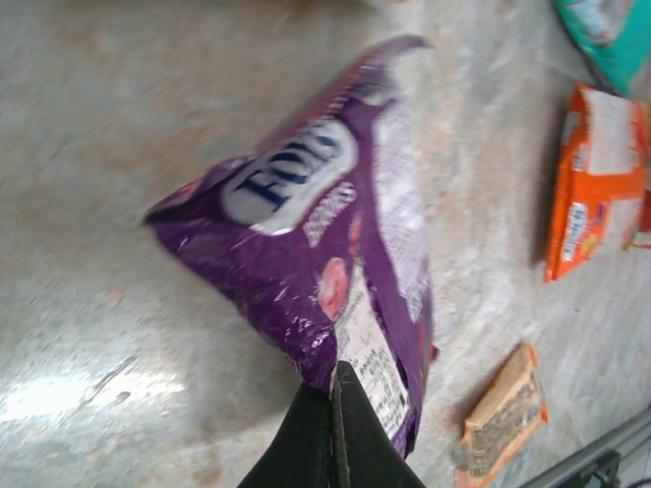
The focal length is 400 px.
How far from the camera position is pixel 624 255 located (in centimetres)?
41.6

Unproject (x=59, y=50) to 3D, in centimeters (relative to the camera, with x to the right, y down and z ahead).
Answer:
(-7.2, -5.3, 10.7)

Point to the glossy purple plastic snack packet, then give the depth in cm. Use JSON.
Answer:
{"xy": [305, 244], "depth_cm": 8.3}

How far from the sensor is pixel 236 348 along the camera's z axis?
0.155 meters

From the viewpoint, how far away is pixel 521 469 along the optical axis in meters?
0.343

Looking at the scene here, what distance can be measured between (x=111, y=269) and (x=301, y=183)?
0.251 feet

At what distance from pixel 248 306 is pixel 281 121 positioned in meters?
0.094

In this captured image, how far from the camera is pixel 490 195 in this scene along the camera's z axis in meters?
0.244

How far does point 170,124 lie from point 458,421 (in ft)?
0.822

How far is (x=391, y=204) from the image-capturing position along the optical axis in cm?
12.5

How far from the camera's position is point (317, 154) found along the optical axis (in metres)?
0.089

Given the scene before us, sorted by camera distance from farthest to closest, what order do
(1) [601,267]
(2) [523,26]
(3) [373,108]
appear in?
1. (1) [601,267]
2. (2) [523,26]
3. (3) [373,108]

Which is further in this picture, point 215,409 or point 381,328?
point 215,409

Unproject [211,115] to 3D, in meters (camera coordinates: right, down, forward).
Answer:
(-0.038, -0.044, 0.135)

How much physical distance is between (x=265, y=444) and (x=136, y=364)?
7.1 centimetres

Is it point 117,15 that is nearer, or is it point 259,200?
point 259,200

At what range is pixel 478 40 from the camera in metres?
0.214

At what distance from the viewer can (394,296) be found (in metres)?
0.127
